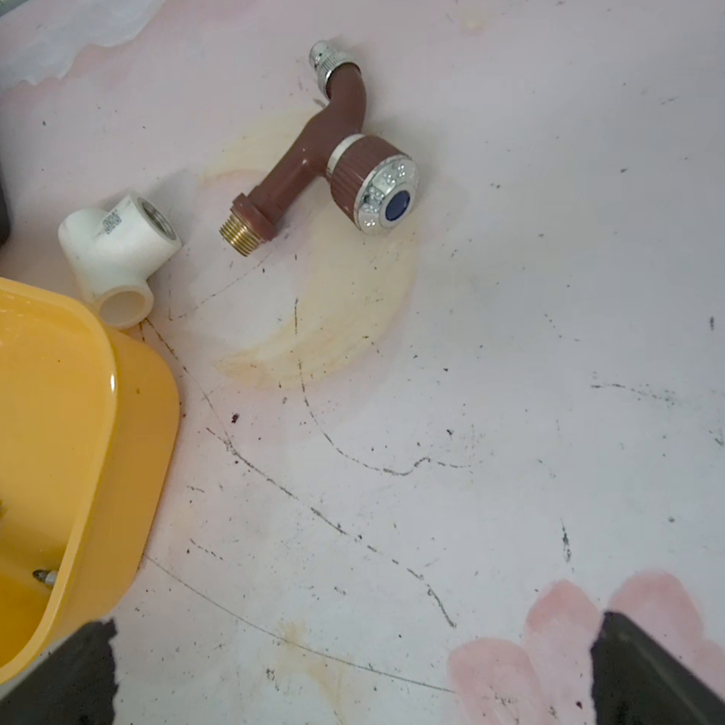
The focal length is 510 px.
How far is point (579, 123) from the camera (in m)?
0.241
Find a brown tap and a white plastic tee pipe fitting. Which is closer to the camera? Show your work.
Brown tap: pixel (372, 173), depth ≈ 22.8 cm
White plastic tee pipe fitting: pixel (124, 242), depth ≈ 27.2 cm
Compare the depths: 22.8 < 27.2
Closer: brown tap
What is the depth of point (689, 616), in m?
0.195
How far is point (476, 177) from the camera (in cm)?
25.3
